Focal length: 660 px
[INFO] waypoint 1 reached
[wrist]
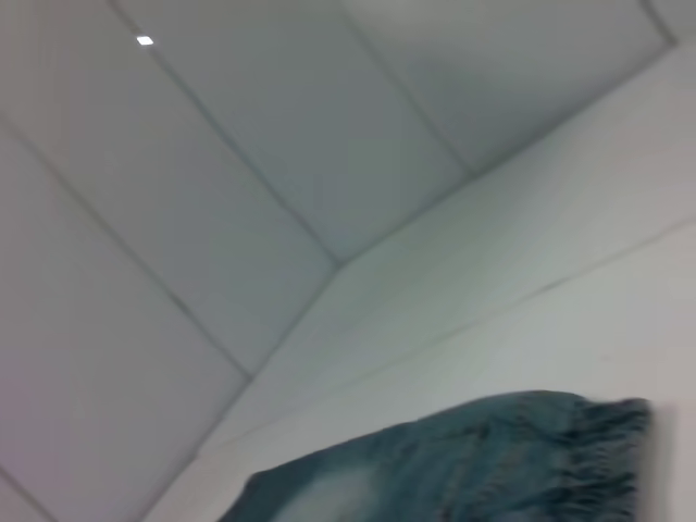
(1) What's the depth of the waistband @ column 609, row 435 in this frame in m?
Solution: About 0.372 m.
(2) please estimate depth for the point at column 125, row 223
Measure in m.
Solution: About 1.164 m.
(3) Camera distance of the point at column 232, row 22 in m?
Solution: About 1.277 m.
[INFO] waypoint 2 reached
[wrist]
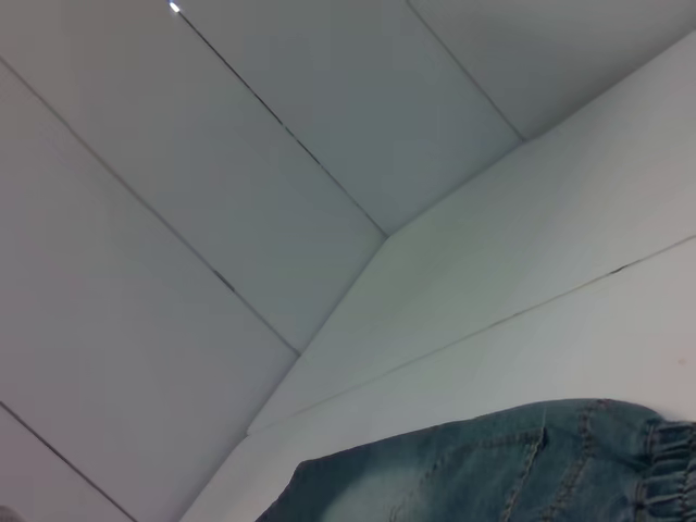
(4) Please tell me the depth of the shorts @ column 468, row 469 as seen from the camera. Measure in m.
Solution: About 0.485 m.
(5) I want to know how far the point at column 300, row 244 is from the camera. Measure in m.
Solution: About 1.286 m.
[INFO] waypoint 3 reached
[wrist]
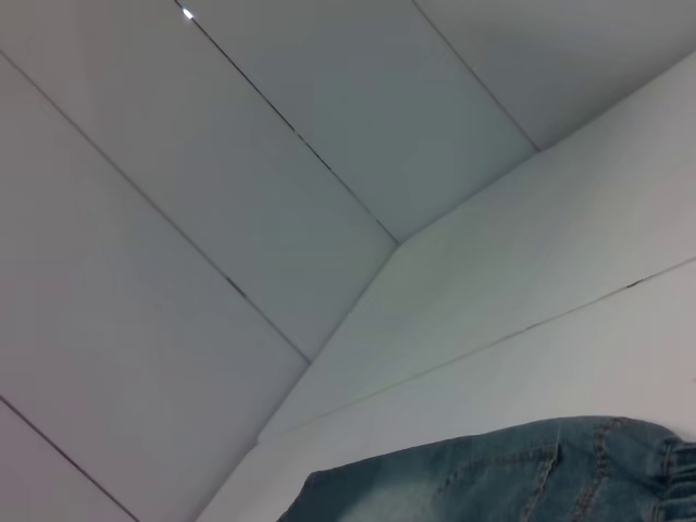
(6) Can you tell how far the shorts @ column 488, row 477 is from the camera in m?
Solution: About 0.479 m.
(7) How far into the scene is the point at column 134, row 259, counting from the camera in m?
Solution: About 1.072 m.
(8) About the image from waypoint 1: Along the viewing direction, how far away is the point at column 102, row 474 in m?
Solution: About 0.980 m.
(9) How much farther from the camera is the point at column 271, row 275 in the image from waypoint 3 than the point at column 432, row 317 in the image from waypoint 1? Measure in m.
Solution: 0.425 m.
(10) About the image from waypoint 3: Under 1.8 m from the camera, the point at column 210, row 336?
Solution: Yes.
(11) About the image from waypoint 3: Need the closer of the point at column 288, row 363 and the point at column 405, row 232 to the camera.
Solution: The point at column 288, row 363.
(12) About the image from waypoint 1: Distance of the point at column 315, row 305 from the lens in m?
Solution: About 1.355 m.
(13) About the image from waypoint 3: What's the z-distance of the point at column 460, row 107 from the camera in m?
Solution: About 1.197 m.
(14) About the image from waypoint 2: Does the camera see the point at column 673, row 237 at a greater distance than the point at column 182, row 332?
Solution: No.
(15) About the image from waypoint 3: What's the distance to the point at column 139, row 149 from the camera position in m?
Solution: About 1.143 m.
